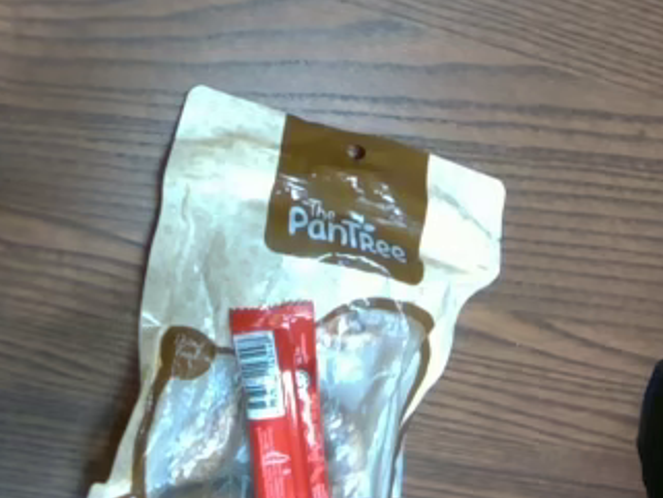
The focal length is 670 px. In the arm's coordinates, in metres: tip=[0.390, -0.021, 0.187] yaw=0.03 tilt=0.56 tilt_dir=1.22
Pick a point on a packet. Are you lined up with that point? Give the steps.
Packet: pixel (327, 228)
Going straight down, the gripper lands at: (171, 269)
Error right in the picture ≈ 0.064 m
Error up in the picture ≈ 0.017 m
Picture right, in the arm's axes = (cos(yaw), sin(yaw)) = (cos(0.03), sin(0.03)) = (1.000, 0.030)
Picture up, in the arm's axes = (-sin(yaw), cos(yaw)) = (-0.030, 1.000)
Move = error right · picture right + error up · picture up = 0.064 · (1.000, 0.030) + 0.017 · (-0.030, 1.000) = (0.063, 0.019) m
Target = tip + move = (0.390, -0.021) + (0.063, 0.019) = (0.453, -0.002) m
Length of the move = √(0.063² + 0.019²) = 0.066 m
Lined up (within 0.02 m)? 0.066 ≥ 0.02, so no
